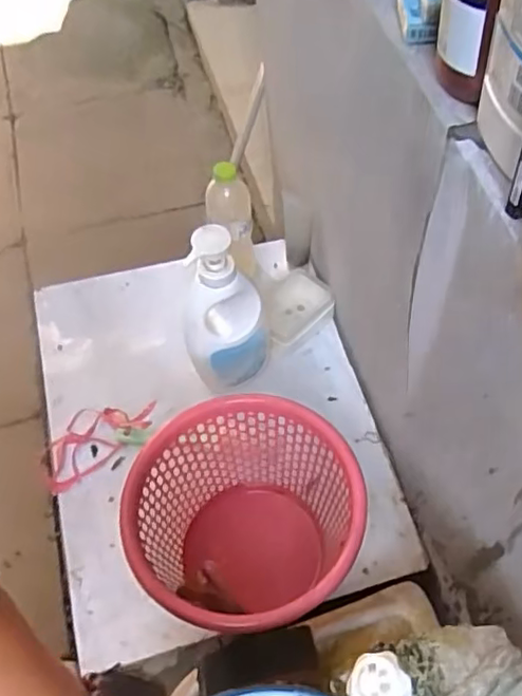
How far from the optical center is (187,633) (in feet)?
2.604

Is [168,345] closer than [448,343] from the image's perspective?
No

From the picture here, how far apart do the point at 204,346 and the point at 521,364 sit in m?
0.503

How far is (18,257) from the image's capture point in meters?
1.659

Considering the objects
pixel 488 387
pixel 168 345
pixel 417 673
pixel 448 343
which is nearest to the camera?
pixel 417 673

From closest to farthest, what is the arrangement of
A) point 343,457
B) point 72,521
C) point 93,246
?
point 343,457 < point 72,521 < point 93,246

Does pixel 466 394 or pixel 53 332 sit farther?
pixel 53 332

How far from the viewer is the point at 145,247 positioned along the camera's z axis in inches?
67.55

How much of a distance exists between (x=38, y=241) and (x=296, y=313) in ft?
3.200

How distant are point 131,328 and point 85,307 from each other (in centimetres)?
9.8

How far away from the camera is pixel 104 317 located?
105.7 centimetres

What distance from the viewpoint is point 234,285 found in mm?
820

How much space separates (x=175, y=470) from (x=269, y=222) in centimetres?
95.8

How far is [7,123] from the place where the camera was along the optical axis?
1.941 metres

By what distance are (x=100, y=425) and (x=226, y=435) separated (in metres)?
0.266

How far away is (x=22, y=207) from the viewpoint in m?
1.786

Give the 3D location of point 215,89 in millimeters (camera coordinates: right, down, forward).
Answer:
(-125, -734, 1861)

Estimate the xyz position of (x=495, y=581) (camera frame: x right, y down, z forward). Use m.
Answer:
(0.228, 0.228, 0.591)

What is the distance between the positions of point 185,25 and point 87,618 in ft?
5.742

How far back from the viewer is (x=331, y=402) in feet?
3.079

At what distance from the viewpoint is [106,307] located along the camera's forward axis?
1062 millimetres

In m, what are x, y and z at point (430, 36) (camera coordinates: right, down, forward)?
(0.134, -0.244, 0.498)

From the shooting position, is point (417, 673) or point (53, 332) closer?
point (417, 673)
